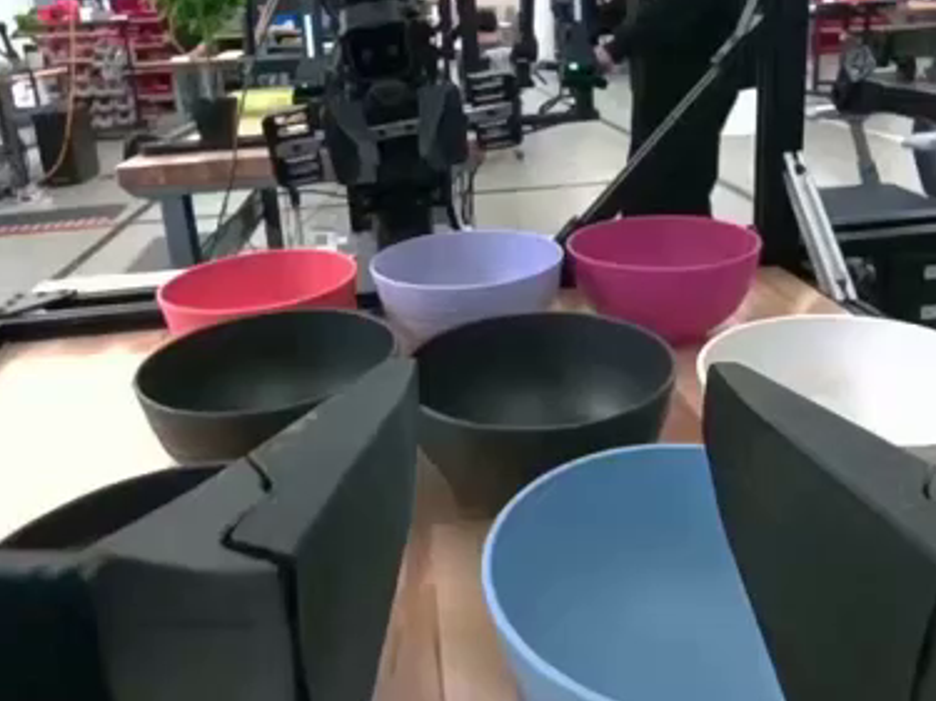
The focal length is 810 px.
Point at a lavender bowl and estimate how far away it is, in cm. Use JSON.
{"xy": [455, 293], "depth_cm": 56.1}
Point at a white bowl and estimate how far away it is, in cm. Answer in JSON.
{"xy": [914, 382], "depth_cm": 44.3}
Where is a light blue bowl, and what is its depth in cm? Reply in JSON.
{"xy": [615, 594], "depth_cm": 32.7}
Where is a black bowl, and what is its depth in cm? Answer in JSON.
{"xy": [250, 370], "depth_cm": 52.9}
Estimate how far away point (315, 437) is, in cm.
8.1
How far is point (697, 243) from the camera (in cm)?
69.9
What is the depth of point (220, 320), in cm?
53.1
